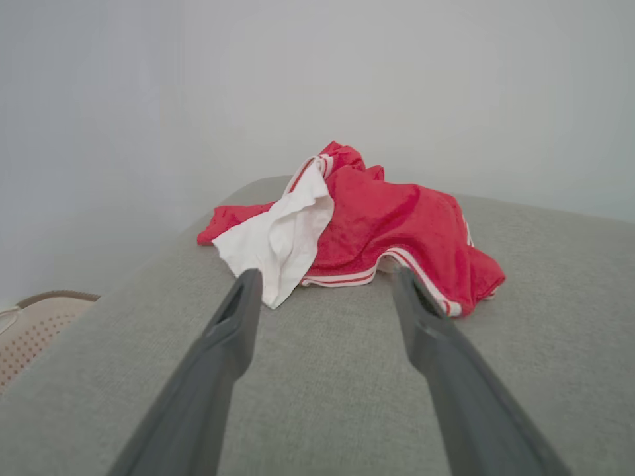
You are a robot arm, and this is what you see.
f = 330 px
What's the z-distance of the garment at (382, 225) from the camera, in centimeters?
29.6 cm
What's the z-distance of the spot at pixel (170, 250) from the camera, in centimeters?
36.8 cm
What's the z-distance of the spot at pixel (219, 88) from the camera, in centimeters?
65.4 cm
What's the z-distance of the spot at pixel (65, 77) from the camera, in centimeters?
60.0 cm
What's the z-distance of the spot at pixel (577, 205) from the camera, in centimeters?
56.8 cm
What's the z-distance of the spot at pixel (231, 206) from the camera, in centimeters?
41.7 cm
